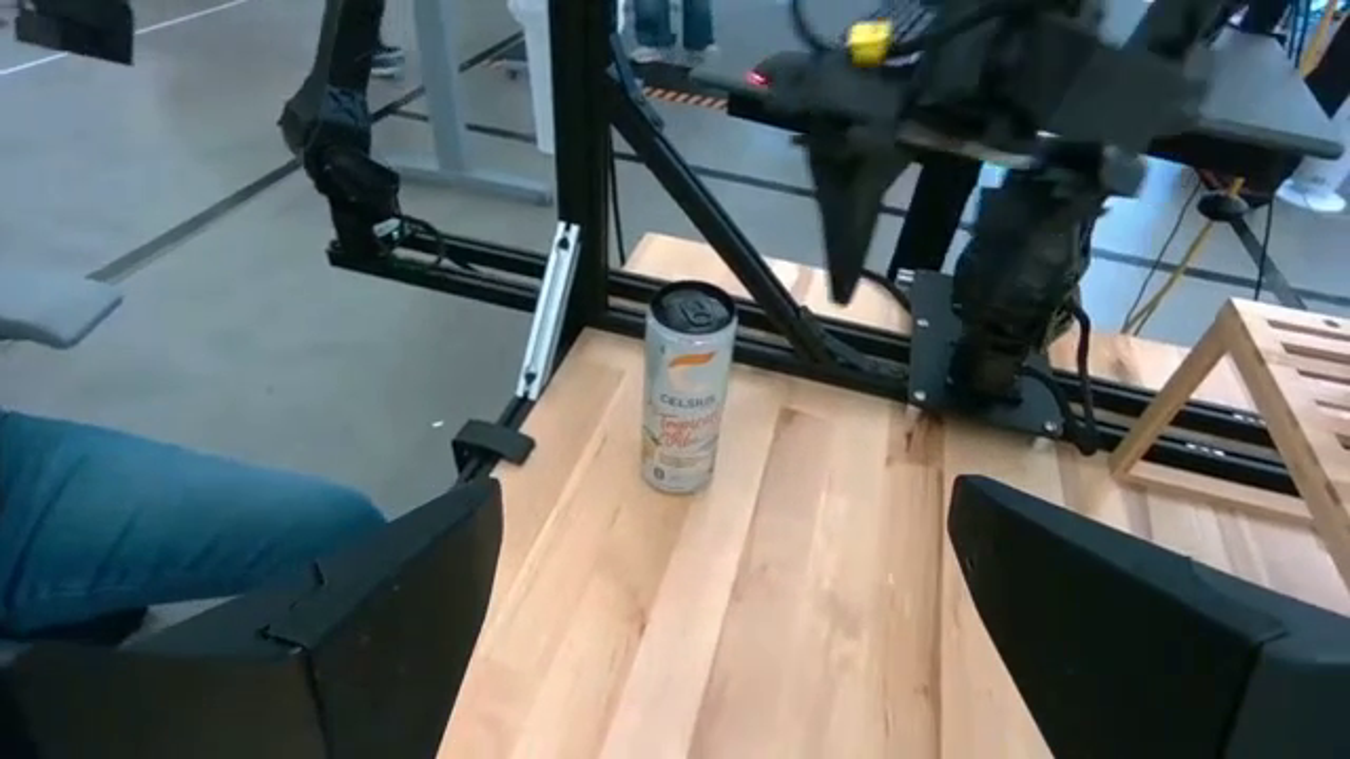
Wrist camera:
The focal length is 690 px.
How wide does the can measure? A rough figure will do.
=> The estimated width of the can is 5 centimeters.
